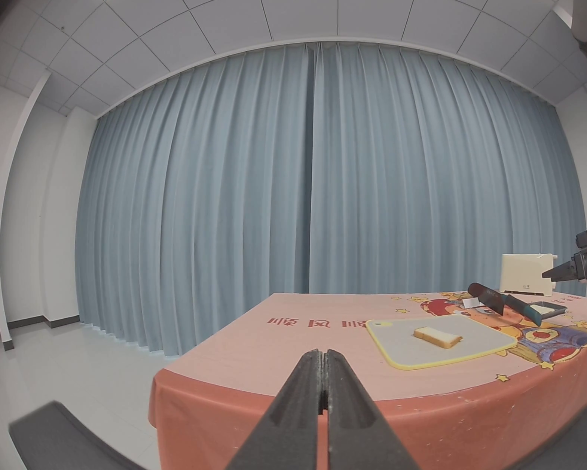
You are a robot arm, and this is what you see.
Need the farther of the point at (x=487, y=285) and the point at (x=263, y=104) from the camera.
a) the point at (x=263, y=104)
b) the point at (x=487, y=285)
a
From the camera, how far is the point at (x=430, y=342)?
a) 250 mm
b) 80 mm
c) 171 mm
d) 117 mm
a
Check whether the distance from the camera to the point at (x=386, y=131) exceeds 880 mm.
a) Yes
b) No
a
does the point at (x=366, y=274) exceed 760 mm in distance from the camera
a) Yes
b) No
a
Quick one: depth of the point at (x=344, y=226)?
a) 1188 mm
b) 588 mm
a
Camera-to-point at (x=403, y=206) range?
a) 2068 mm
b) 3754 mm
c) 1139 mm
c
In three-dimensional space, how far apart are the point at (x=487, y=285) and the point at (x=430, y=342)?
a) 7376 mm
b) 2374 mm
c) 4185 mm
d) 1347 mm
d
